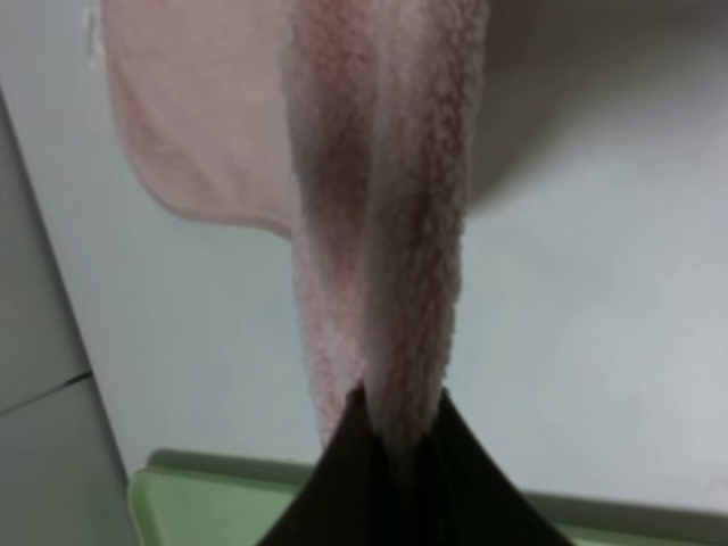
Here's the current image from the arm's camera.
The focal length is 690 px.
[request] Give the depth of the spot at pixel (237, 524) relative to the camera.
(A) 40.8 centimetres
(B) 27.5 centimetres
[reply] (A)
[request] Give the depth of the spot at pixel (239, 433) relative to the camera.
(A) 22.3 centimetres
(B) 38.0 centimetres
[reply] (B)
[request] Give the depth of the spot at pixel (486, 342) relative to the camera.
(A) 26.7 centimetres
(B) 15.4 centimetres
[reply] (A)
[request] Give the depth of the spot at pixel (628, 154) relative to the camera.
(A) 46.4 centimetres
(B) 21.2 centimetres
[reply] (B)
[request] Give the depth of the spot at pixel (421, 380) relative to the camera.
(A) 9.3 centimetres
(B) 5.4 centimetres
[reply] (A)
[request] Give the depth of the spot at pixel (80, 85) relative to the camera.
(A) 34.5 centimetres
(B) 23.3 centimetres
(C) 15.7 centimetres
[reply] (A)
